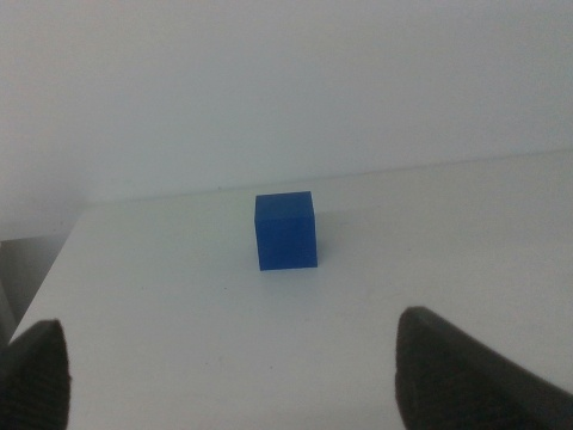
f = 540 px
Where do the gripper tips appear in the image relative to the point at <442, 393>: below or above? above
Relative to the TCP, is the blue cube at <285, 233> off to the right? yes
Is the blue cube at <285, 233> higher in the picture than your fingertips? yes
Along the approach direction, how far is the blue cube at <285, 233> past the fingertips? 318 mm
